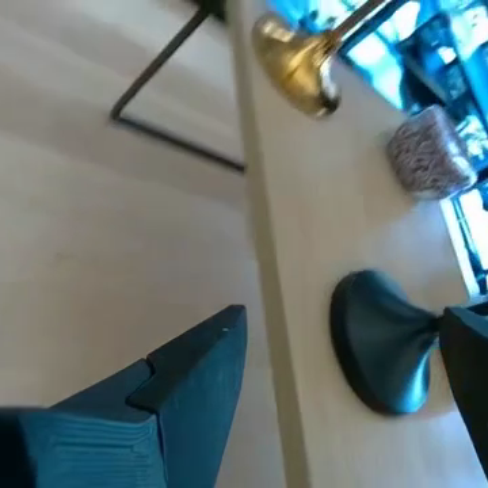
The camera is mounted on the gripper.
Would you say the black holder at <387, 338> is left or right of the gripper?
right

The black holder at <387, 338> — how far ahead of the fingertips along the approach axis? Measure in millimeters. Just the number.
66

